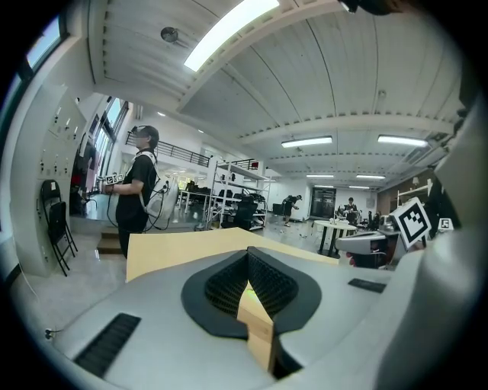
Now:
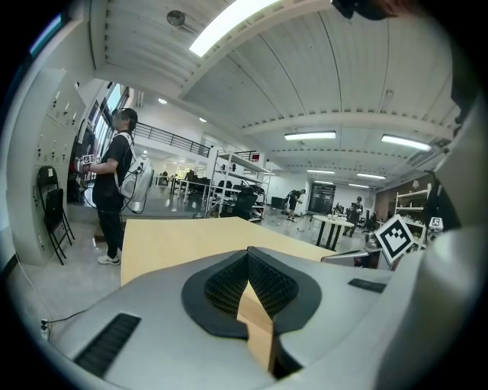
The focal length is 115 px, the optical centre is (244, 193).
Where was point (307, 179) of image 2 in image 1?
[307, 184]
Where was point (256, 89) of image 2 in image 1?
[251, 100]
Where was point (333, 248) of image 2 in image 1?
[336, 253]
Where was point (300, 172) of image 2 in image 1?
[300, 177]
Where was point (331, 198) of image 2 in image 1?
[332, 201]
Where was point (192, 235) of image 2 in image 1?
[193, 249]
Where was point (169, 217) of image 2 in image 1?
[171, 229]
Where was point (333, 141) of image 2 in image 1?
[330, 145]
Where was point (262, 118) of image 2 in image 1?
[259, 127]
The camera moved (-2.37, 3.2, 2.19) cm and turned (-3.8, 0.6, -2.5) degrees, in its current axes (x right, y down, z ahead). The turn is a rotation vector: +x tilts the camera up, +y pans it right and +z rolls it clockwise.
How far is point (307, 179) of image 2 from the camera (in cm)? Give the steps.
Match in image 1: (307, 184)
Lens distortion: small
Without the rotation = (307, 184) rotated by (3.8, -0.6, 2.5) degrees = (306, 179)
Disparity in x = 306 − 307 = -1 px, too small to triangulate
Estimated depth ≈ 486.8 cm
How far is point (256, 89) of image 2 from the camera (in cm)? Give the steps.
Match in image 1: (251, 100)
Lens distortion: too large to triangulate
Estimated depth ≈ 156.9 cm
